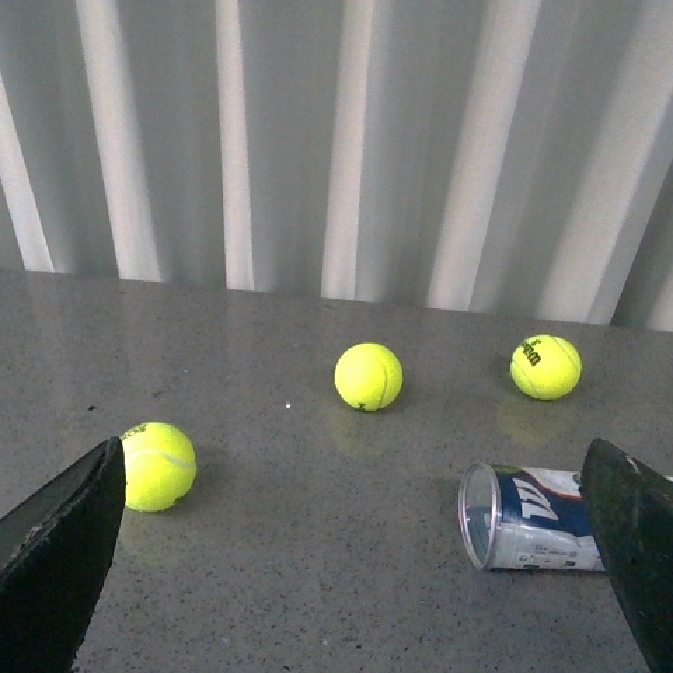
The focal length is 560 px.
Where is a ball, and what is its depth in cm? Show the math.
Location: (369, 375)
Edge pixels: (353, 346), (383, 406)
Span in pixels = sqrt((383 - 353)^2 + (406 - 346)^2) = 67 px
Physical span: about 6.5 cm
Depth = focal length * physical span / span in pixels = 560 * 6.5 / 67 = 54.3 cm
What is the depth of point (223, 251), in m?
0.757
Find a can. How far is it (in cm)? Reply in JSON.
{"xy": [525, 518], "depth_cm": 36.6}
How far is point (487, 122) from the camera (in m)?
0.625
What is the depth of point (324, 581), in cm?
39.0
